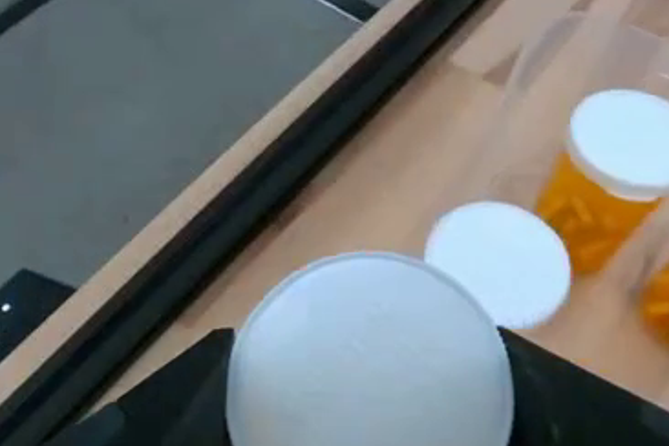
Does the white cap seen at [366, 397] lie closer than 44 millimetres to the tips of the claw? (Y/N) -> Y
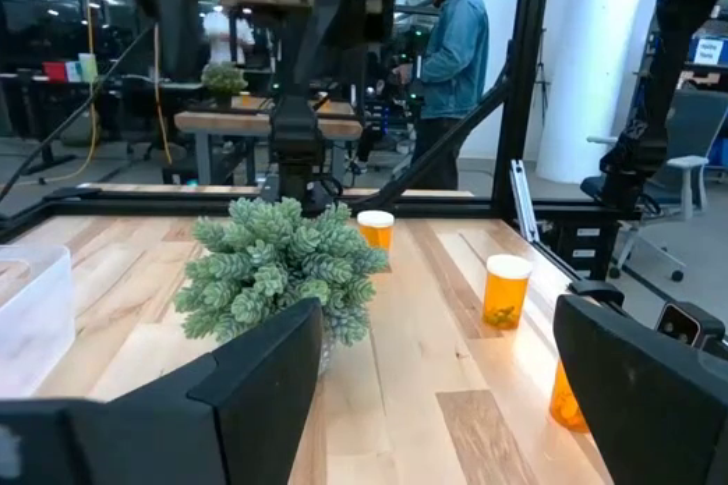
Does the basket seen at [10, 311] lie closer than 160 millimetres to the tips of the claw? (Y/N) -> N
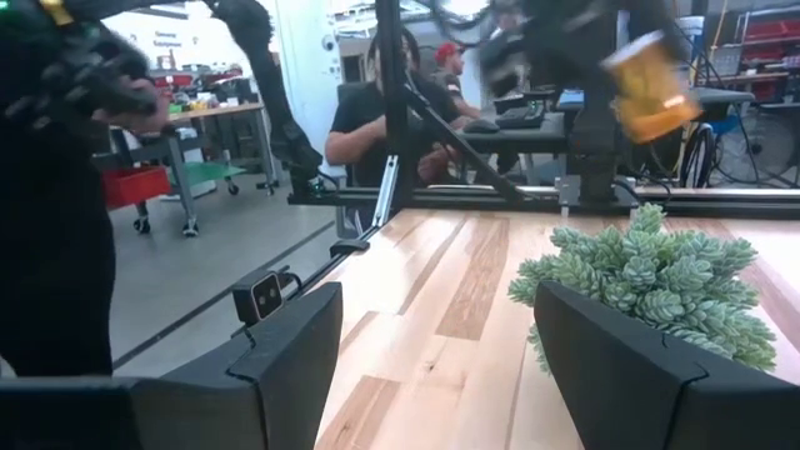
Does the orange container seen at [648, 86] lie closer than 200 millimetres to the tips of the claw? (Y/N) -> N
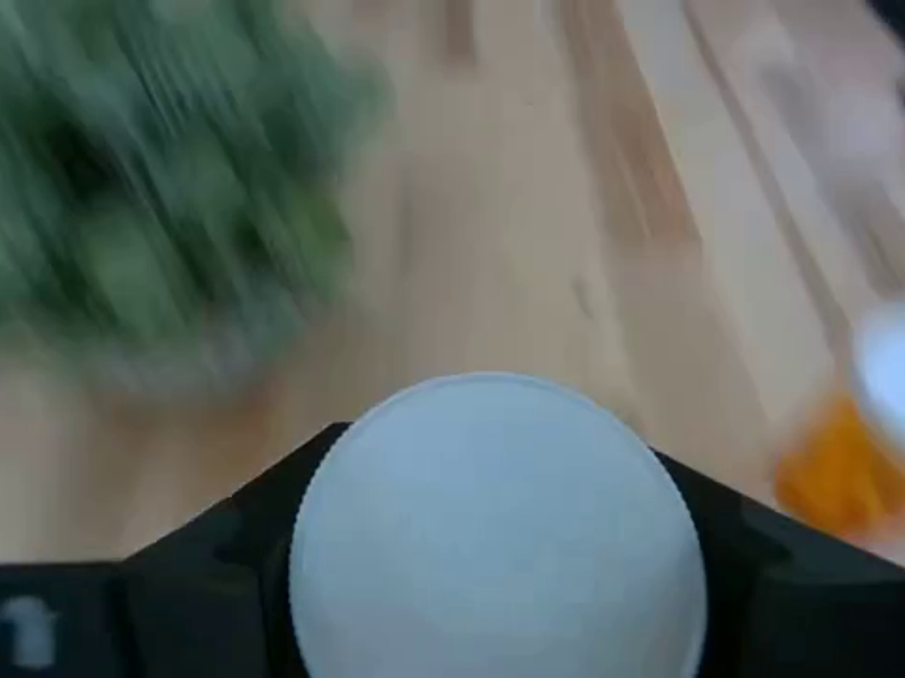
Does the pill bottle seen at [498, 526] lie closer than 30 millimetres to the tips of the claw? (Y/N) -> N
